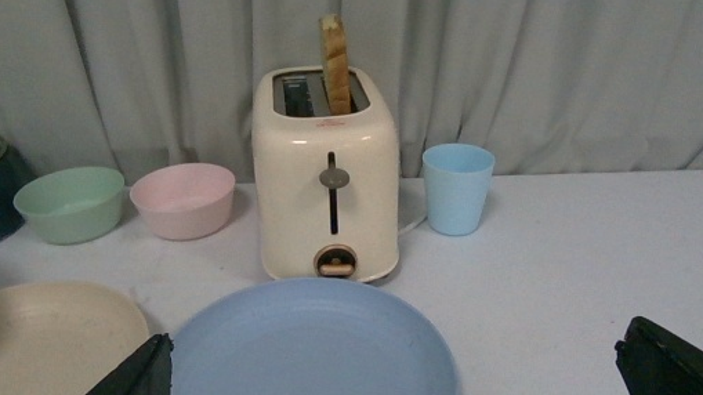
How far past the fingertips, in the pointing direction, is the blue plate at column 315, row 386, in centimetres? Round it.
22 cm
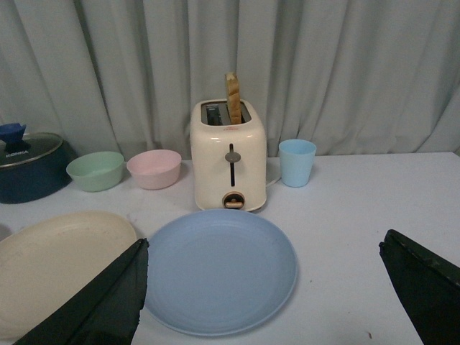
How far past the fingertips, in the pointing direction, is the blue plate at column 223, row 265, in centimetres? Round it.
23 cm
